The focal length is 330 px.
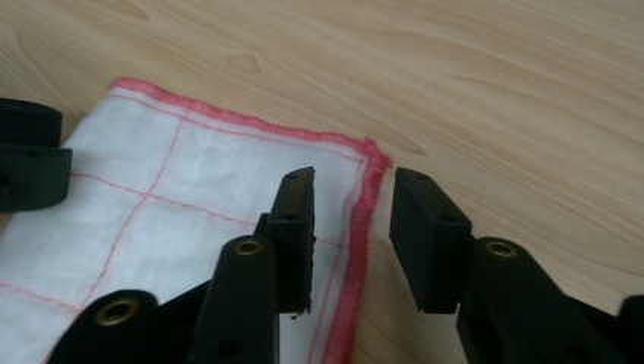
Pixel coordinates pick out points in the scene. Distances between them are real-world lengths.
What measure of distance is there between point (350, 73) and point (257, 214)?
0.086 m

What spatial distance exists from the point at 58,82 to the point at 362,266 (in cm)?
18.4

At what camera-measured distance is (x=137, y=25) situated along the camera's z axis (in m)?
0.191

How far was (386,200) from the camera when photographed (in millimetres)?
135

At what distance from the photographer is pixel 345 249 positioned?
126mm

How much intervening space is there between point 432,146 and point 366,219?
0.045 meters

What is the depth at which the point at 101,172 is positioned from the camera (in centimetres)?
14.3

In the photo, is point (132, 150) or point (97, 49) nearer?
point (132, 150)

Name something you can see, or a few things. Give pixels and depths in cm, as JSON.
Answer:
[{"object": "cloth", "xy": [189, 175], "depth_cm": 14.4}]

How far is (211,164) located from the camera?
5.77 inches

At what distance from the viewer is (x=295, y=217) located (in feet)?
0.245

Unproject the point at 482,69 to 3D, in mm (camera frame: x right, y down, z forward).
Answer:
(80, -56, 163)

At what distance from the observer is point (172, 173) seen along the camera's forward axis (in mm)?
144

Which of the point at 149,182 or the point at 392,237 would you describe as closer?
the point at 392,237

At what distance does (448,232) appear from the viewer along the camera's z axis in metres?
0.071

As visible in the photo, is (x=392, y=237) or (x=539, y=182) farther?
(x=539, y=182)

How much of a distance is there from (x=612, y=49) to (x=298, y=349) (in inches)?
7.99

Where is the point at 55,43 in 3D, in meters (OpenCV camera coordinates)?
(-0.153, -0.080, 0.189)
